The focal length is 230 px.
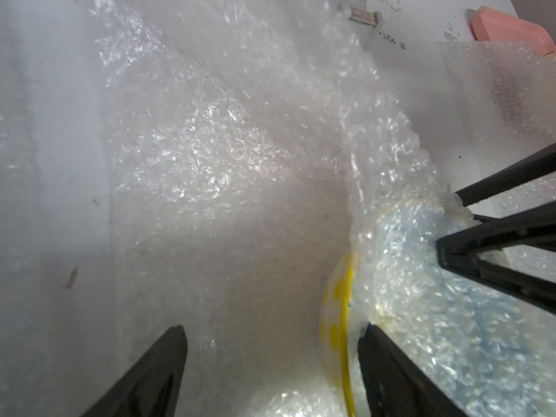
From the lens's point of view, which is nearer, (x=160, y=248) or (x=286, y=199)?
(x=160, y=248)

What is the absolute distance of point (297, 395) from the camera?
12.2 cm

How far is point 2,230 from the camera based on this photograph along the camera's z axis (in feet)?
0.29

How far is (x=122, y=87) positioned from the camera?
120 millimetres

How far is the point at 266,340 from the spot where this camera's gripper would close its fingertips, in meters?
0.03

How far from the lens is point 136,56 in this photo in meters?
0.13

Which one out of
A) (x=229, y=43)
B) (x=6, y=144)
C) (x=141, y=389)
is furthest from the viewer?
(x=229, y=43)

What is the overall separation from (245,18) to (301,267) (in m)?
0.17

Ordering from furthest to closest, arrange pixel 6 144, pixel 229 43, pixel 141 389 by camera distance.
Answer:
pixel 229 43, pixel 6 144, pixel 141 389

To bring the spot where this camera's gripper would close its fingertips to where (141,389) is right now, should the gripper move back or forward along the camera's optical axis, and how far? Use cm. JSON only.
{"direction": "back", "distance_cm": 3.2}

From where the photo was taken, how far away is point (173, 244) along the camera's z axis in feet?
0.37

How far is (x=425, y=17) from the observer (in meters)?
0.29

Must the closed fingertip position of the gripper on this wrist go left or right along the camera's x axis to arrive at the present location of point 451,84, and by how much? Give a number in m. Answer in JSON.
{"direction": "right", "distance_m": 0.203}

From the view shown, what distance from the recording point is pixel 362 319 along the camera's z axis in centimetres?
10.0

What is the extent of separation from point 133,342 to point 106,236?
0.146 ft

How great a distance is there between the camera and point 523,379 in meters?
0.12

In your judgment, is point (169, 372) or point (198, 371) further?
point (198, 371)

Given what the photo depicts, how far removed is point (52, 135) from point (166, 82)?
60 mm

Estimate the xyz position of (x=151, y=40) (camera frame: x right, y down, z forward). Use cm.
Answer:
(-7.4, -9.2, 13.3)

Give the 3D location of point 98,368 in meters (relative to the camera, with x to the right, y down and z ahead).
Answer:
(-0.072, 0.060, 0.092)

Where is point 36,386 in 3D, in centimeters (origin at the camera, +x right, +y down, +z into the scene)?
(-8.8, 6.1, 8.4)

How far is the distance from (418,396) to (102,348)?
11.3cm

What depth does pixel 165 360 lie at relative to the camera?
7.7 centimetres

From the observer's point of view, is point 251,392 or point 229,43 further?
point 229,43

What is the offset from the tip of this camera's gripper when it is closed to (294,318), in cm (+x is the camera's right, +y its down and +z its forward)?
(1.1, 0.8, 3.4)

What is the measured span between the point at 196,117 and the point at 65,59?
0.07 meters

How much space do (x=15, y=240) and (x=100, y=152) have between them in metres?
0.05
